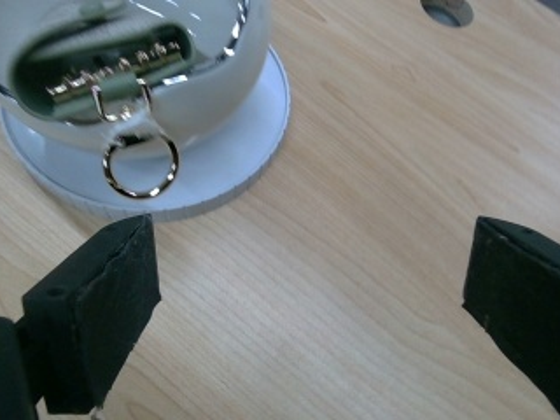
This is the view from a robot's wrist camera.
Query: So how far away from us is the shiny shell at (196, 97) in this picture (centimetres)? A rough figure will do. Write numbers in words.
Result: fifteen centimetres
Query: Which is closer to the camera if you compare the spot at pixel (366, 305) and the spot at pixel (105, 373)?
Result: the spot at pixel (105, 373)
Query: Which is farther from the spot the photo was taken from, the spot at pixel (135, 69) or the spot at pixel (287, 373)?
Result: the spot at pixel (287, 373)
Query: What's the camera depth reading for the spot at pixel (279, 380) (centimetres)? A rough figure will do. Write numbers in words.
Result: nineteen centimetres
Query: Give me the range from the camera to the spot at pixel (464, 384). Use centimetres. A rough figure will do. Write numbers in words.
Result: twenty centimetres
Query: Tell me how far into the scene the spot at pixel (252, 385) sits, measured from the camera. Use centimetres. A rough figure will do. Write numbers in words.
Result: nineteen centimetres
